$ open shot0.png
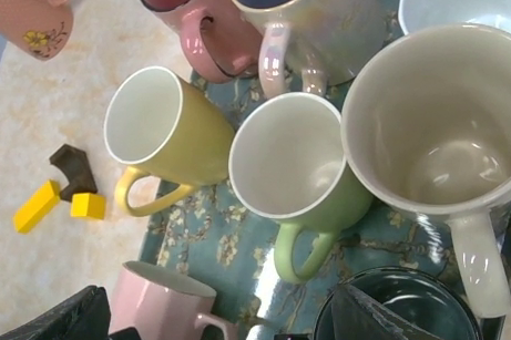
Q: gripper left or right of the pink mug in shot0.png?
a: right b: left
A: a
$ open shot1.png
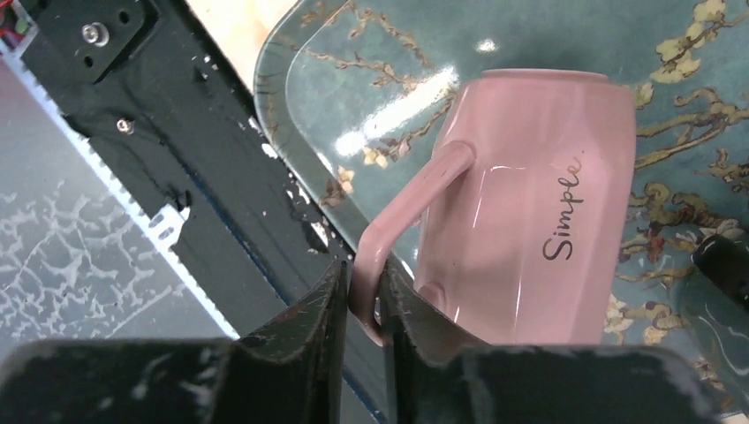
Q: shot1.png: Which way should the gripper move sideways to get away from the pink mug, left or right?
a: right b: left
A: b
